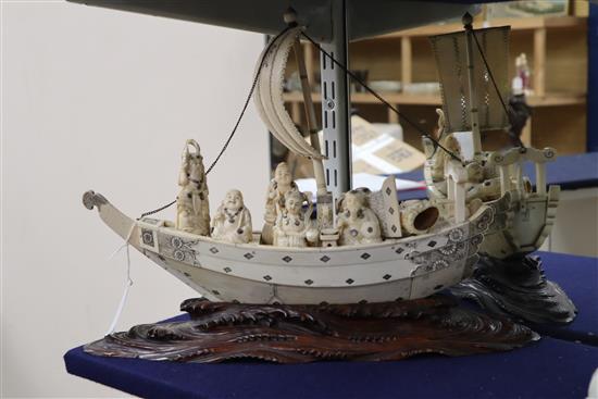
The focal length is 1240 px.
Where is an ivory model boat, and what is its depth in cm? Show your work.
Location: (312, 262)
Edge pixels: (84, 203), (475, 249)
Apparent size = √((475 - 84)² + (249 - 203)²) = 394 px
Actual size ≈ 48.1 cm
Distance = focal length × actual size / apparent size = 1240 × 48.1 / 394 = 151.4 cm
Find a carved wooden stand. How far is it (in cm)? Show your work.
Location: (316, 332)
Edge pixels: (85, 348), (528, 328)
Apparent size = √((528 - 85)² + (348 - 328)²) = 443 px
Actual size ≈ 54.2 cm
Distance = focal length × actual size / apparent size = 1240 × 54.2 / 443 = 151.7 cm
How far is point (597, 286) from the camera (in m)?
1.837
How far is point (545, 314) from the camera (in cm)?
166.4
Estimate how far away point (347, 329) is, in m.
1.513
